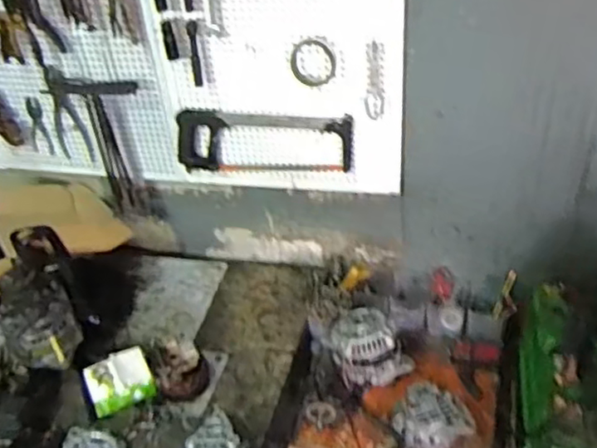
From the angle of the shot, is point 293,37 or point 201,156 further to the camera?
point 201,156

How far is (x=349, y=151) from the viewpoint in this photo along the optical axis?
133.9 cm

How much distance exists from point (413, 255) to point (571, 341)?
1.391 ft

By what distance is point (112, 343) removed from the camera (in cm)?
142.4

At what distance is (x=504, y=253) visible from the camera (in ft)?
4.62

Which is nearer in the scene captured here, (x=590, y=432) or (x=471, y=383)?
(x=590, y=432)

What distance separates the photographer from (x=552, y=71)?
1.16 meters

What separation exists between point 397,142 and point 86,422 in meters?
0.85

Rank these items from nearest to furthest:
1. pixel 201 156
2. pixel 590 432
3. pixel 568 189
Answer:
pixel 590 432
pixel 568 189
pixel 201 156

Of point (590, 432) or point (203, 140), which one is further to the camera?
point (203, 140)

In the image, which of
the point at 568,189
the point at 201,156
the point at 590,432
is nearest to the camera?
the point at 590,432

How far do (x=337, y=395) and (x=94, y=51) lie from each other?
2.921 ft

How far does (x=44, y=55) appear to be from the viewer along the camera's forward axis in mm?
1356

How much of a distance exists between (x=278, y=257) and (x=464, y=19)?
2.523 ft

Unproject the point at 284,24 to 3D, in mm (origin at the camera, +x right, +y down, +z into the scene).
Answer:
(-26, -379, 1203)

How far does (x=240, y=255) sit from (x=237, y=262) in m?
0.02

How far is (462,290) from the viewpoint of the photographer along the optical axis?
4.797 ft

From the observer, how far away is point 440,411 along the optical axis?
1.23m

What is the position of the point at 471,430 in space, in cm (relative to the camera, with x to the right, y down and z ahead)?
(33.4, 40.0, 119.8)

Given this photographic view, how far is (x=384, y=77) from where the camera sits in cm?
123.0

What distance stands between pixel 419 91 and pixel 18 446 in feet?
3.33

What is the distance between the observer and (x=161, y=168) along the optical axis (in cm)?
151.0

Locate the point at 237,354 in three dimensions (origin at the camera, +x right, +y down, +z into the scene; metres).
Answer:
(-0.135, 0.289, 1.386)
